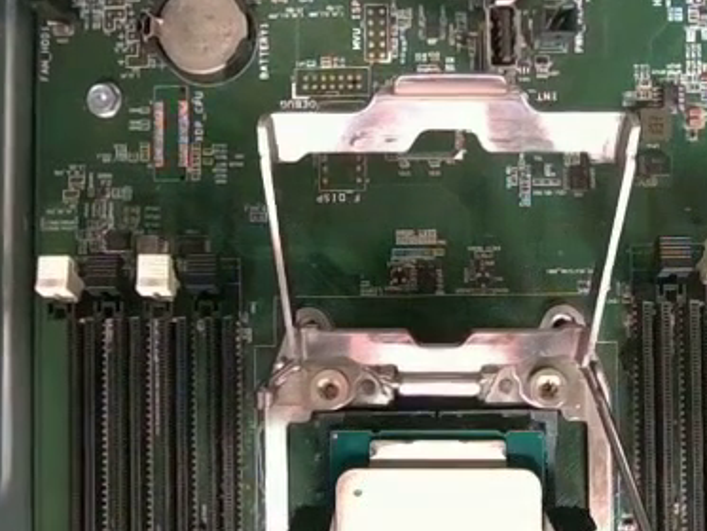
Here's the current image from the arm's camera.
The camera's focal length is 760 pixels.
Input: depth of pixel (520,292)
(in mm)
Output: 165 mm
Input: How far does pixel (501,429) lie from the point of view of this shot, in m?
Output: 0.158 m
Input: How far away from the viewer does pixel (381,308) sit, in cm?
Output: 16.7 cm
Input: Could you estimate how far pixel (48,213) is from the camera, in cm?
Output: 17.3 cm
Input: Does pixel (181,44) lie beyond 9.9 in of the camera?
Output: no
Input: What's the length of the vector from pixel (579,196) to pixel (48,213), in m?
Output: 0.119 m
